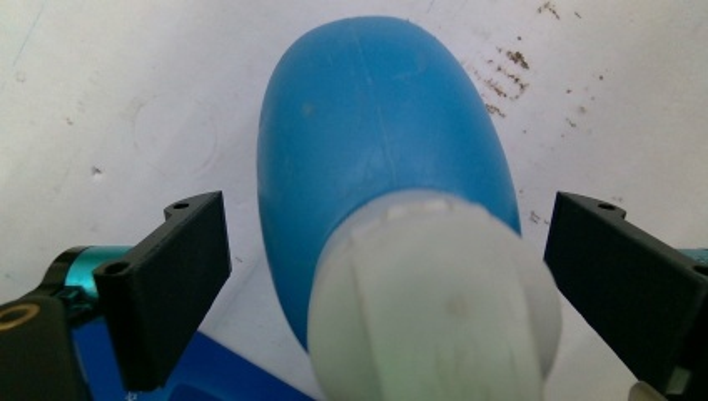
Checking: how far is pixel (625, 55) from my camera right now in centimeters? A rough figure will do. 22 cm.
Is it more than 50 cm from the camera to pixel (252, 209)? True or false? False.
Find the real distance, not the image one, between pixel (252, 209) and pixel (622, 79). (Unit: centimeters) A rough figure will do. 25 cm.
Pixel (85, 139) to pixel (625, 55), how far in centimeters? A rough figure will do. 34 cm.
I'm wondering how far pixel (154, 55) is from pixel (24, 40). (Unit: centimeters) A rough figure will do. 7 cm.
